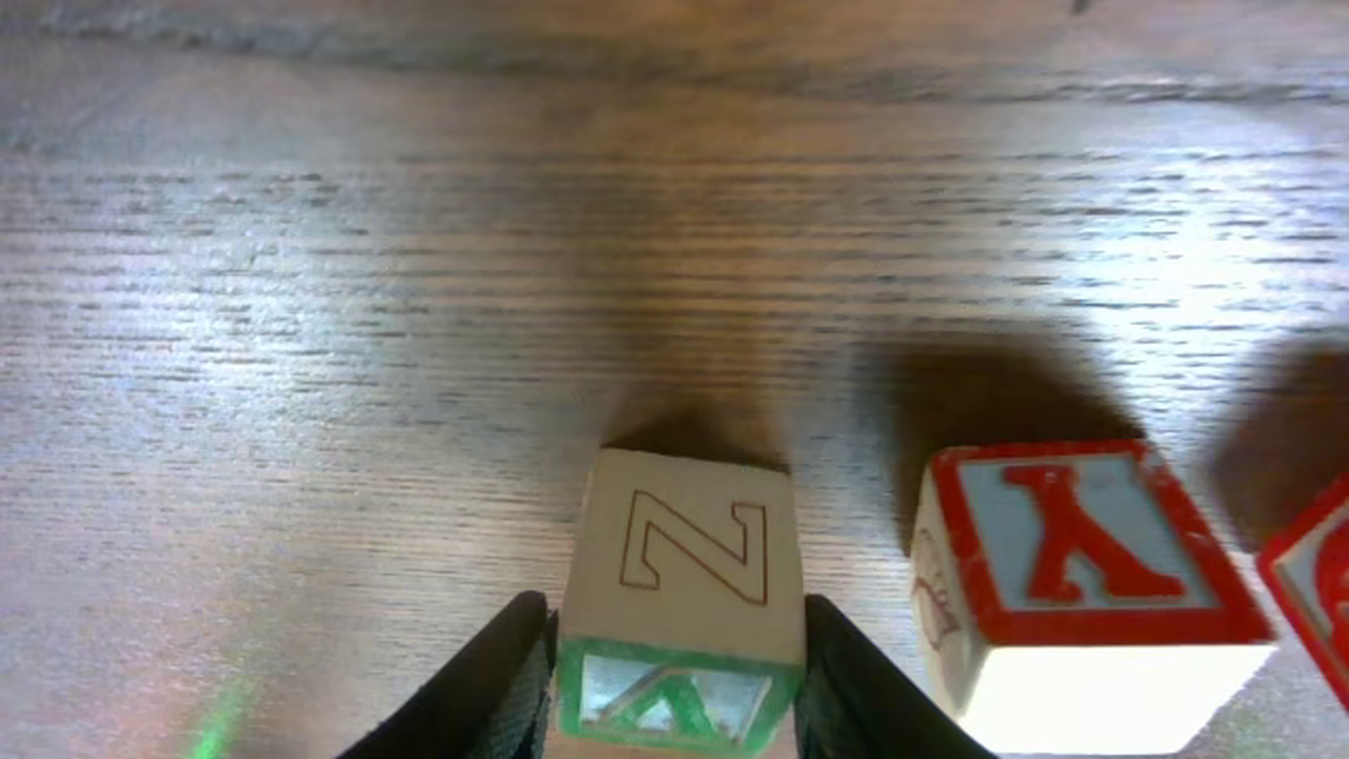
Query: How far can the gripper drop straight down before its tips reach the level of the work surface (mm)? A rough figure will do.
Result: 20 mm
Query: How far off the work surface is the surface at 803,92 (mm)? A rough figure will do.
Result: 0 mm
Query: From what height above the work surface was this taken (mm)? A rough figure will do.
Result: 67 mm
